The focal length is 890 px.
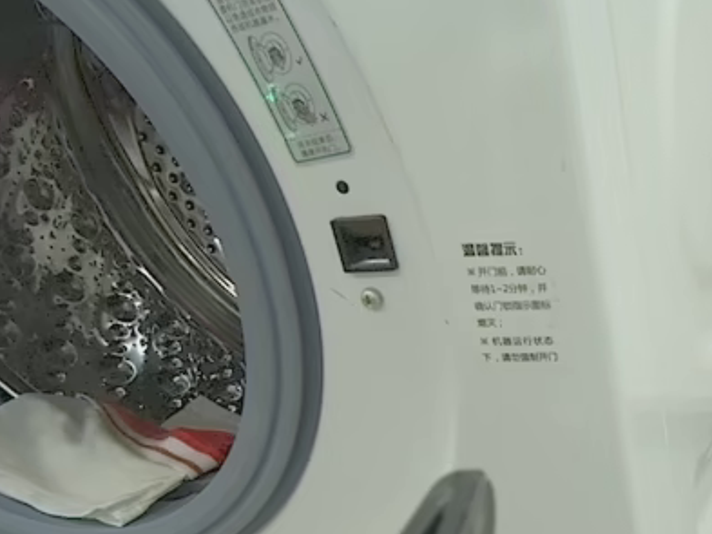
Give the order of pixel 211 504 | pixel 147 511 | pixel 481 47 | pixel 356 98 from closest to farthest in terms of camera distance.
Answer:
1. pixel 481 47
2. pixel 356 98
3. pixel 211 504
4. pixel 147 511

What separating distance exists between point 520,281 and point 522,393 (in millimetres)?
43

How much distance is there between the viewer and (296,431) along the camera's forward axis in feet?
1.323

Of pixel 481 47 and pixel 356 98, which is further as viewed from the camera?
pixel 356 98

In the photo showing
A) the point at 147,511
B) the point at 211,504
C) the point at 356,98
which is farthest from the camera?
the point at 147,511

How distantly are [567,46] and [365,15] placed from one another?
6.5cm

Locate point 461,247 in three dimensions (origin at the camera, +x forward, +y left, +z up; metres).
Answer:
(0.319, -0.035, 0.008)

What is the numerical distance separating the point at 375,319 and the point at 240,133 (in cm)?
8.1

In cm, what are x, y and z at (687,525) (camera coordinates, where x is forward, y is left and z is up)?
(39.2, -15.2, -11.9)

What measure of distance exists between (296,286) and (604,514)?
15.1 cm

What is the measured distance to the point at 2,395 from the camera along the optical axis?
0.625 meters

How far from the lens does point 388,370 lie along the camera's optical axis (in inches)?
14.67

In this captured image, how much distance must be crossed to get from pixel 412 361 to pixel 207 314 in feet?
1.636

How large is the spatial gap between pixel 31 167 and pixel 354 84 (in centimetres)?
56.7

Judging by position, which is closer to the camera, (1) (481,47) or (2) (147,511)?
(1) (481,47)

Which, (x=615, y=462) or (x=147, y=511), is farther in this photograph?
(x=147, y=511)

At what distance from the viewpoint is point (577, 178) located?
294 mm

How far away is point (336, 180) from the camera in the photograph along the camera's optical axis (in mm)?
355

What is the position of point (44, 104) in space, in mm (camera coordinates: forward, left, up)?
(869, 242, 123)

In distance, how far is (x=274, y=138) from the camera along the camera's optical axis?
362 mm

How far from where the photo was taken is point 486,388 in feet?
1.094

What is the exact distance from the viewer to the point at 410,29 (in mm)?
305

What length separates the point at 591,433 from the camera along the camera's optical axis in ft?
1.050
